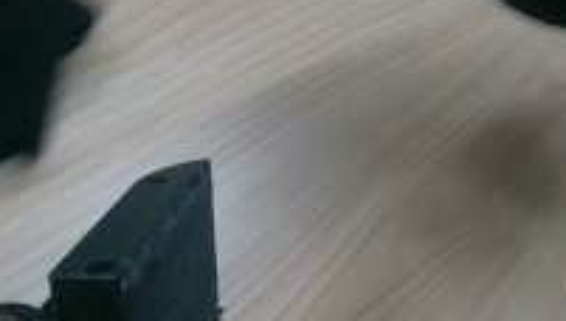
Which is farther out, pixel (505, 63) or pixel (74, 46)? -> Pixel (505, 63).
Which is farther out, pixel (1, 240) or pixel (471, 111)? -> Pixel (471, 111).
Which is farther out, pixel (463, 212) or pixel (482, 136)? -> Pixel (482, 136).
Depth of pixel (384, 167) from the viewer in meters? Roughly is fine. -> About 0.20 m.
Based on this photo, what's the distance between pixel (505, 63) and pixel (471, 111) in meters? Roughly is fine. -> About 0.05 m.
